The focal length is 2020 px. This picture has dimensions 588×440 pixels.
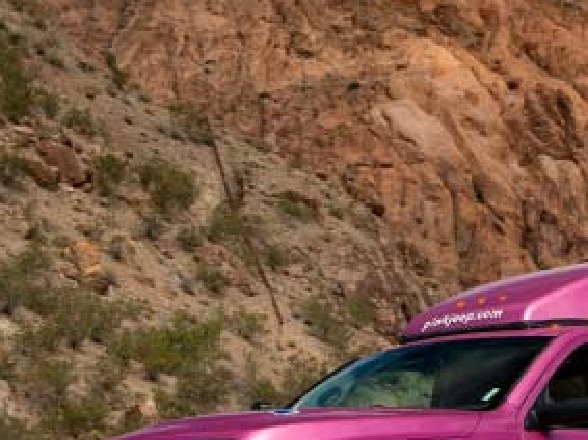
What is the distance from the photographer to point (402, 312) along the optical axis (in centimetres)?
5085

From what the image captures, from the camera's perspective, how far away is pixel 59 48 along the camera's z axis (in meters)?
51.0

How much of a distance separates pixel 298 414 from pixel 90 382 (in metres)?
26.2

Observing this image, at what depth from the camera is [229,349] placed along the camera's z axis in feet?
133

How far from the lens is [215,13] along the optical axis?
78.9 m

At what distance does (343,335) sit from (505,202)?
26.8 metres

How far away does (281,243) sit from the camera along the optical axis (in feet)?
163

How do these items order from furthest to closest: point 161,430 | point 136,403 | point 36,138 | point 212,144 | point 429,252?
point 429,252, point 212,144, point 36,138, point 136,403, point 161,430

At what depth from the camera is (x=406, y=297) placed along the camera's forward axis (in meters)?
51.9

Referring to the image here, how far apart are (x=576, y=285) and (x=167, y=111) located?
41781mm

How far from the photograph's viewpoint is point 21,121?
146ft

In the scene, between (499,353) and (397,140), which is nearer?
(499,353)

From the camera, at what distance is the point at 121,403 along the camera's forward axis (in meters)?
35.5

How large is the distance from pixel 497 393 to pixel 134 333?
1124 inches

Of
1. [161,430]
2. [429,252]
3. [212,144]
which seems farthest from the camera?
[429,252]

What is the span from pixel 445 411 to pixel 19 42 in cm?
3963

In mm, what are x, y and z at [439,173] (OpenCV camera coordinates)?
(5062, -1641, 70391)

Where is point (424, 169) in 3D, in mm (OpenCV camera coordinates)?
(4549, -1781, 70327)

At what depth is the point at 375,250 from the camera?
2100 inches

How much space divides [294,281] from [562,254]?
25460 mm

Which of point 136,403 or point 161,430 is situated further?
point 136,403

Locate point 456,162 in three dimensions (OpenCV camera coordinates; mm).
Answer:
(5695, -2024, 71034)

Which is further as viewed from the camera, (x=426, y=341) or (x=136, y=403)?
(x=136, y=403)
